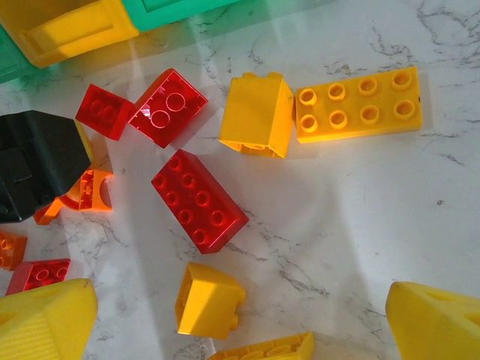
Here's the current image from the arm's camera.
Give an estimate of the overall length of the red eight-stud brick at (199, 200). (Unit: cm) Somewhere around 6.5cm.
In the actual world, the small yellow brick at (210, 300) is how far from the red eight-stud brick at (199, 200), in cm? 5.7cm
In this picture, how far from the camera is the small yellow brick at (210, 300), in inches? The small yellow brick at (210, 300) sits about 6.5in away.
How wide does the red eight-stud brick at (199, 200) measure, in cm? Just about 3.4cm.
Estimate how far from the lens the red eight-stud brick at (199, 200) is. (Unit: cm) 18.0cm or so.
